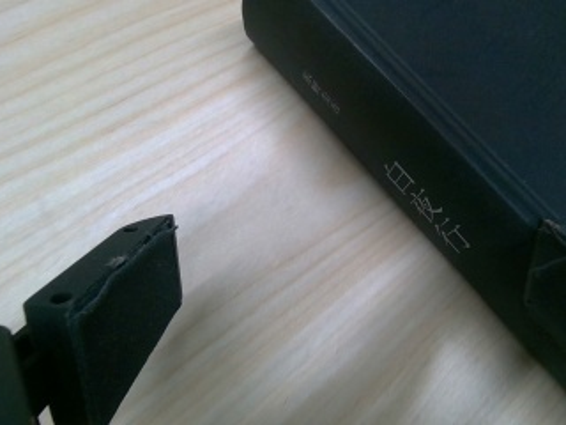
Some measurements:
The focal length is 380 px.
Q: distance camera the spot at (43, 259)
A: 11.1 centimeters from the camera.
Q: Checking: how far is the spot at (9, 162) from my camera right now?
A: Depth: 12.2 centimeters.
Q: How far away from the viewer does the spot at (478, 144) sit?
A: Close to 8.5 centimeters.
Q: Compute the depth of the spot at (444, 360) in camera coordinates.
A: Estimated at 11.0 centimeters.
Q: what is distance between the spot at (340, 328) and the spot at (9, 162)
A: Best guess: 11.1 centimeters.
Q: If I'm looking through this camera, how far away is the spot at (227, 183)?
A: Looks like 12.7 centimeters.
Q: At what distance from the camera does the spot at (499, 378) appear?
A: Close to 10.9 centimeters.
